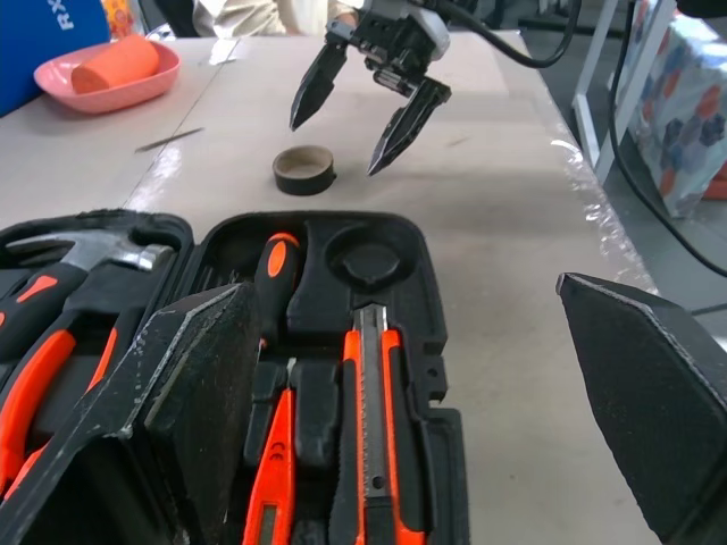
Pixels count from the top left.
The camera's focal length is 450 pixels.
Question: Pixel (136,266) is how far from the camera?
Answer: 26.7 cm.

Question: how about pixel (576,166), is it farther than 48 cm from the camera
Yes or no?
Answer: No.

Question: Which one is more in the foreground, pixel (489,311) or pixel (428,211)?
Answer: Pixel (489,311).

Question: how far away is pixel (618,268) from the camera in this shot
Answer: 28.7 cm.

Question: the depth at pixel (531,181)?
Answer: 35.6 cm.

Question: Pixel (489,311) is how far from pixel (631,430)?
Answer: 18.9 cm.

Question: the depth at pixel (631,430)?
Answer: 7.4 cm.

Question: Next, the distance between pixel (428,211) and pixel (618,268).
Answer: 13.1 cm.

